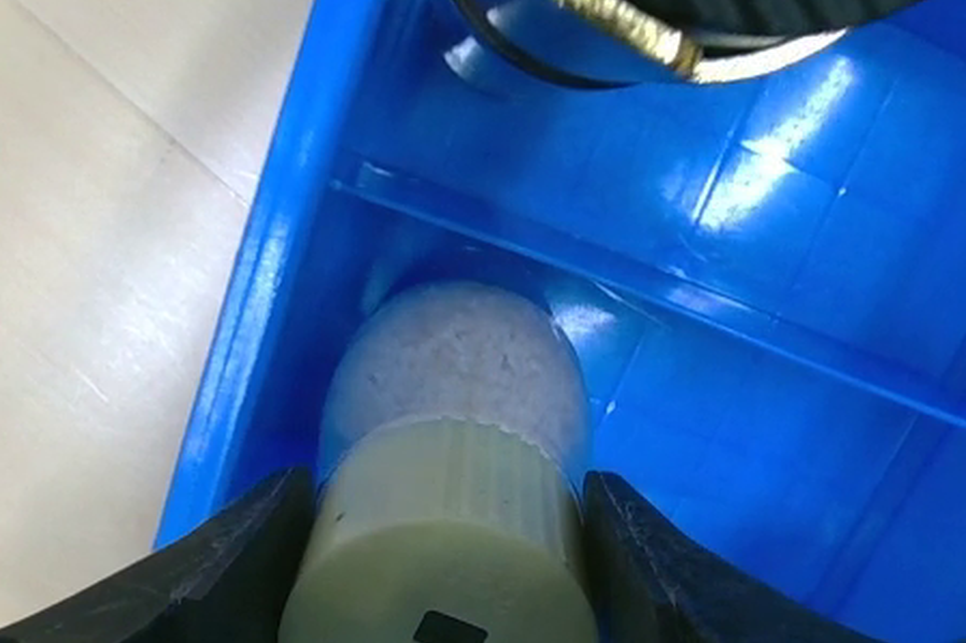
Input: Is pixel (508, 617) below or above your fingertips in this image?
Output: Pixel (508, 617) appears below the fingertips in the image.
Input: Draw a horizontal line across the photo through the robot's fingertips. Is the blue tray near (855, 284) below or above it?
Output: The blue tray near (855, 284) appears above the robot's fingertips in the photo.
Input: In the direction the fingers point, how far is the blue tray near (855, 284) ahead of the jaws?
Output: About 8.8 cm along the axis.
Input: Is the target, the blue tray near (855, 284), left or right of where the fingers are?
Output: I'd say right.
